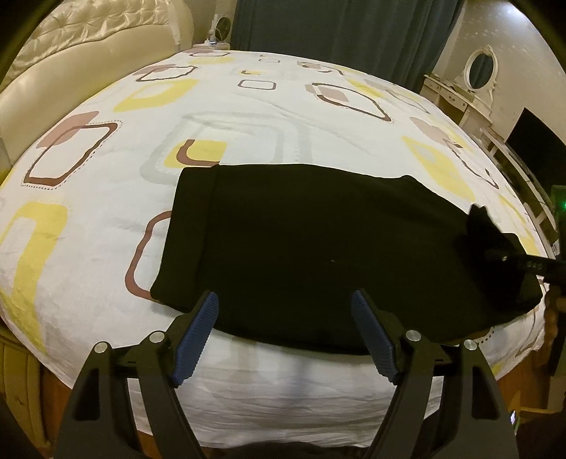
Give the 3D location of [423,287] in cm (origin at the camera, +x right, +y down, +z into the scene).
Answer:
(14.5, 5.6, 19.0)

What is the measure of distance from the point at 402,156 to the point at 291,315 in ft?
1.293

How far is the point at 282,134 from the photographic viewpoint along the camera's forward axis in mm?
340

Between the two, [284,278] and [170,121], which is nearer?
[284,278]

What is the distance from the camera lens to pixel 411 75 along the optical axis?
6.732 ft

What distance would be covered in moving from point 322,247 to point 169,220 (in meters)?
0.158

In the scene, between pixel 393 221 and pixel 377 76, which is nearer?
pixel 393 221

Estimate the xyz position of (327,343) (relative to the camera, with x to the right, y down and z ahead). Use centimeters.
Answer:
(3.2, 8.4, 15.1)

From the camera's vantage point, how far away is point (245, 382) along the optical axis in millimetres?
132

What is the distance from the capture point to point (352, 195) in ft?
0.783

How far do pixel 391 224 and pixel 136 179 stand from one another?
326 millimetres

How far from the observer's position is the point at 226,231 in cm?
19.0

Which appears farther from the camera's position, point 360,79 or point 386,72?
point 386,72

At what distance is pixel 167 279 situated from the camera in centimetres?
15.9

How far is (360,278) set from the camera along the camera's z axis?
0.185 metres

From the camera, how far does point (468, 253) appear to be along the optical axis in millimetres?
232

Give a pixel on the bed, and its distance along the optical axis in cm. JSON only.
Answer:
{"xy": [247, 117], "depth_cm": 36.7}

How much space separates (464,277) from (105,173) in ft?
1.723
